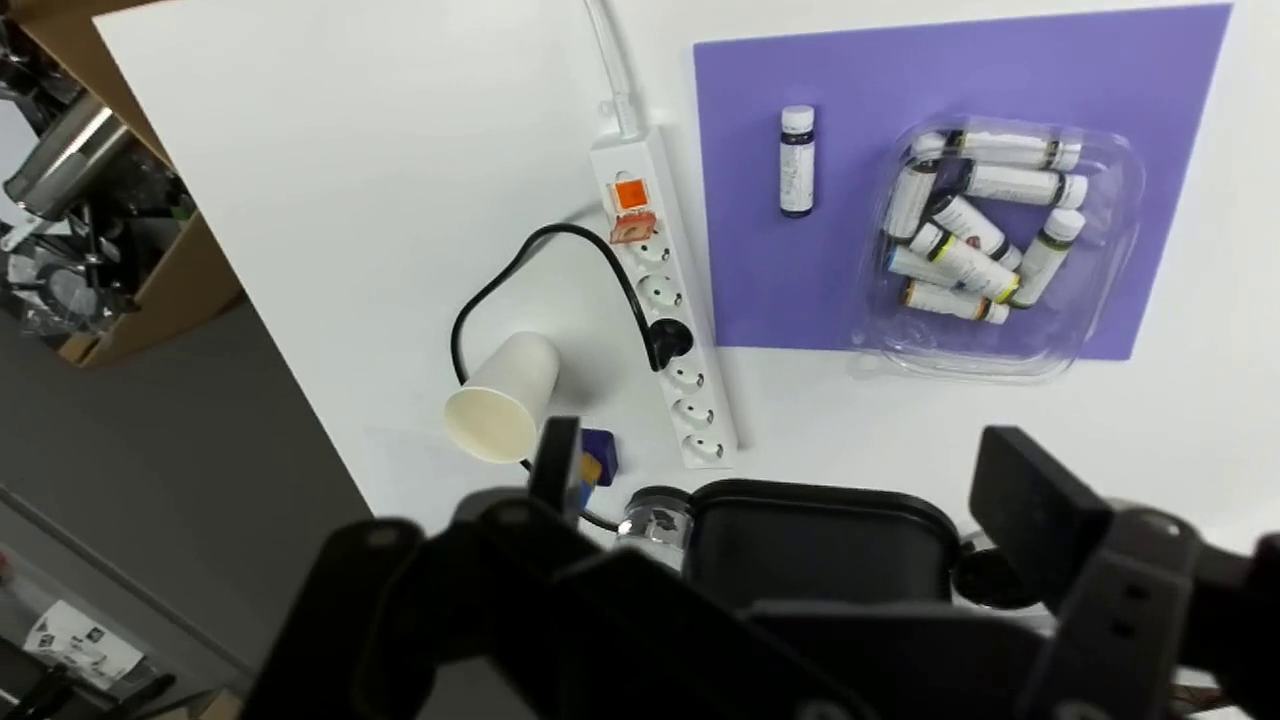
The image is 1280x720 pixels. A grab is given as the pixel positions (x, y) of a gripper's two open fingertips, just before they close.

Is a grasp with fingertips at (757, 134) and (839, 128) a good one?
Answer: Yes

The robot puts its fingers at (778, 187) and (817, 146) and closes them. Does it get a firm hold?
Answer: No

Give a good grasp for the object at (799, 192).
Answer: [[768, 160], [828, 159]]

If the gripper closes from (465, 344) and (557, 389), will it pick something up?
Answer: No

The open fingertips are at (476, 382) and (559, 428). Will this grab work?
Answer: No

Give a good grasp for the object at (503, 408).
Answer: [[465, 368], [547, 416]]

